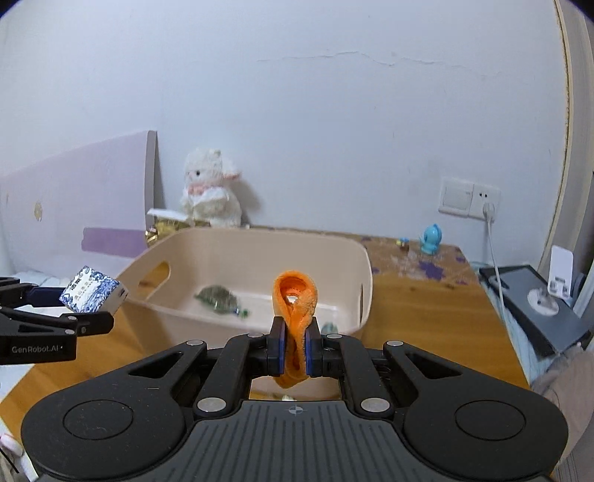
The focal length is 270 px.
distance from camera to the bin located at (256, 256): 426 millimeters.
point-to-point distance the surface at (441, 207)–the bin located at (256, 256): 482 millimeters.
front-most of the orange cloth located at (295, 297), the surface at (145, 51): The orange cloth located at (295, 297).
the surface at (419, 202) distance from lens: 631 millimeters.
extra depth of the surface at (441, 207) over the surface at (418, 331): 238 millimeters.
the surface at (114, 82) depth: 613 millimeters.
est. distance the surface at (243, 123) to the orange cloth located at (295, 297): 619 millimeters.
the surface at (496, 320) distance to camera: 388 millimeters.
